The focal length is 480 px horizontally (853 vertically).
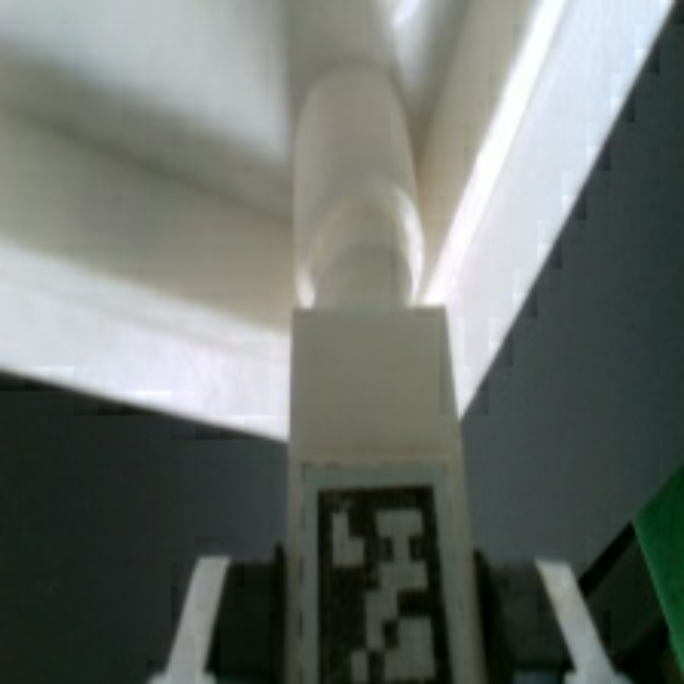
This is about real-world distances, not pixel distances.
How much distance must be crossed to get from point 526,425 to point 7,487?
0.219m

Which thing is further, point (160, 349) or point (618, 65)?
point (160, 349)

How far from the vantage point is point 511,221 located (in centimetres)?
11.8

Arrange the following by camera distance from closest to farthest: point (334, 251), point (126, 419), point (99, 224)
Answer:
point (334, 251), point (99, 224), point (126, 419)

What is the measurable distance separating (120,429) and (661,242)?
7.98 inches

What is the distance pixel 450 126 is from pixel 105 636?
24.8 cm

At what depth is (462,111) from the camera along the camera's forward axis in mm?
119

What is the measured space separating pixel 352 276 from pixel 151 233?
0.064 meters

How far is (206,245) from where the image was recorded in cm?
13.1

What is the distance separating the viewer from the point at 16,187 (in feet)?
0.378

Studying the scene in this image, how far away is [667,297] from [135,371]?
7.26 inches

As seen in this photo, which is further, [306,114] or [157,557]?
[157,557]

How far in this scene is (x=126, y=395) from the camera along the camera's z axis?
0.133 m

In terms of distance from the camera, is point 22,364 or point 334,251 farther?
point 22,364

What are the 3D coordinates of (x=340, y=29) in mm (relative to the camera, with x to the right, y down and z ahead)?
(-2, -44, 122)

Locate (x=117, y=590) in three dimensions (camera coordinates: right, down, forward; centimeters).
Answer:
(-11.6, 7.3, 24.5)

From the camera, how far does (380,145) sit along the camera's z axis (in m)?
0.115

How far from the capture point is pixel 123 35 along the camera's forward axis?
11.8cm

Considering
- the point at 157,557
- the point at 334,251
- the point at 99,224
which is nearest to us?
the point at 334,251

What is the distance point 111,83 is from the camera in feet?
0.404

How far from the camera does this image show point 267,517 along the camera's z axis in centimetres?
22.6

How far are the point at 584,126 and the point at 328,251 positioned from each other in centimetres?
6.0

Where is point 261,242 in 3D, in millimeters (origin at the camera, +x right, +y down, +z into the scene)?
(-25, -15, 138)
